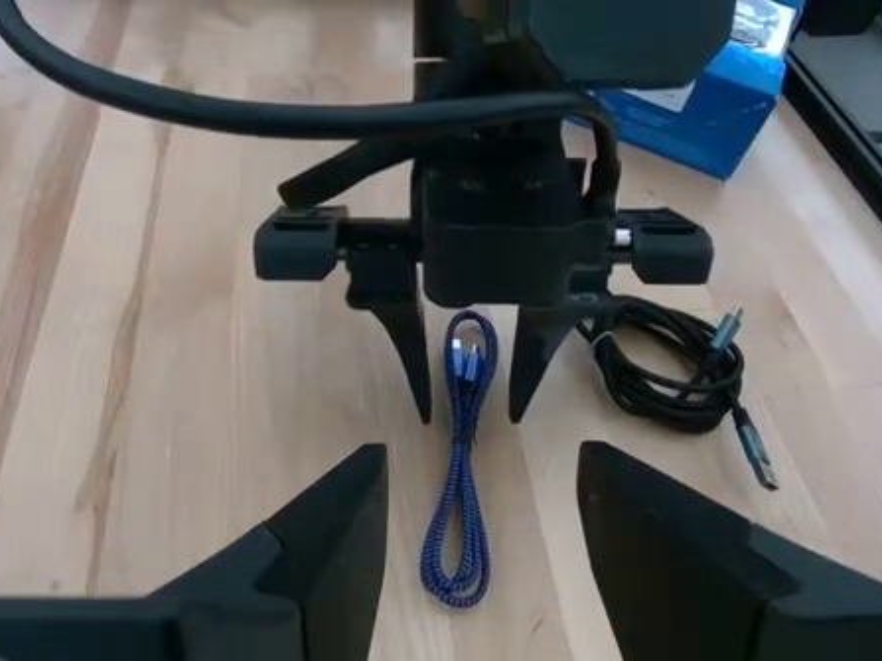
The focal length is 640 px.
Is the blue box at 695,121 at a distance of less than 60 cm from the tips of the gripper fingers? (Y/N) Y
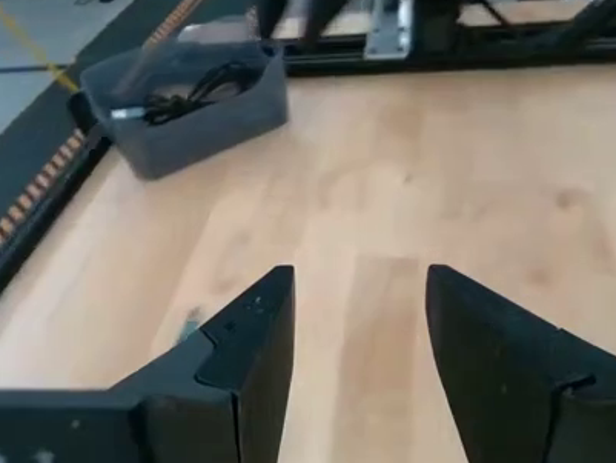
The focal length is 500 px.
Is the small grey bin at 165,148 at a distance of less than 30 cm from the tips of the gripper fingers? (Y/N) N
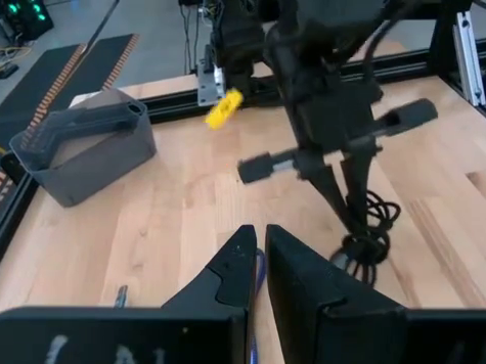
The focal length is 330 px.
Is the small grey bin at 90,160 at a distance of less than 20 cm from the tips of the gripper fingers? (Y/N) N
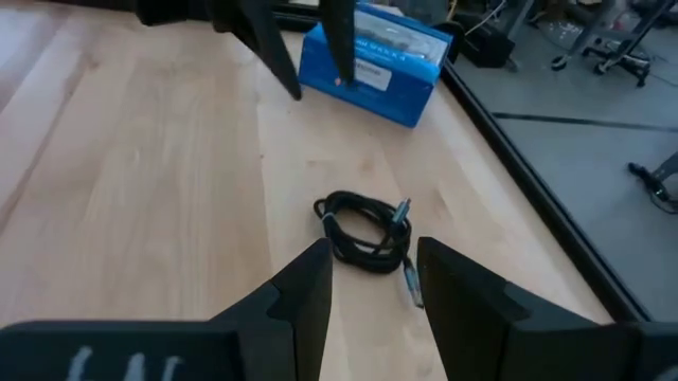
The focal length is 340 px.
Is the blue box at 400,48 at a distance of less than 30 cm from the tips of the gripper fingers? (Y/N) N
